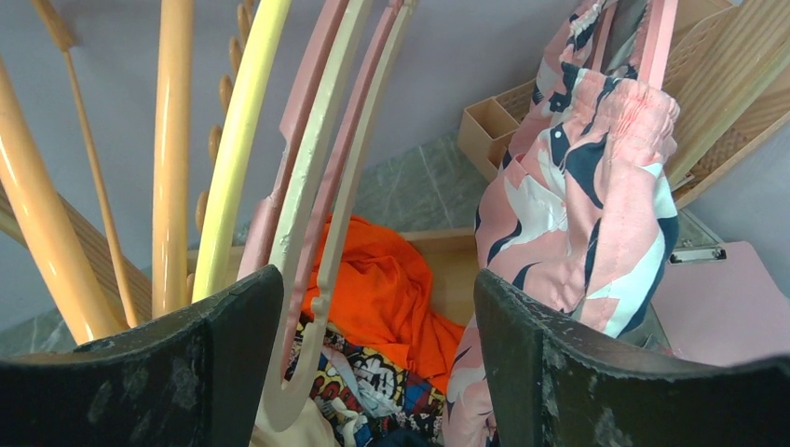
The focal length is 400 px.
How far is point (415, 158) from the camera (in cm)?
74.7
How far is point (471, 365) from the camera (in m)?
0.335
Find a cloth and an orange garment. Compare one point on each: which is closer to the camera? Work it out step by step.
Cloth: pixel (577, 219), depth ≈ 18.3 cm
Orange garment: pixel (382, 316), depth ≈ 52.0 cm
Compare the depths: 18.3 < 52.0
Closer to the camera: cloth
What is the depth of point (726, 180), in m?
0.676
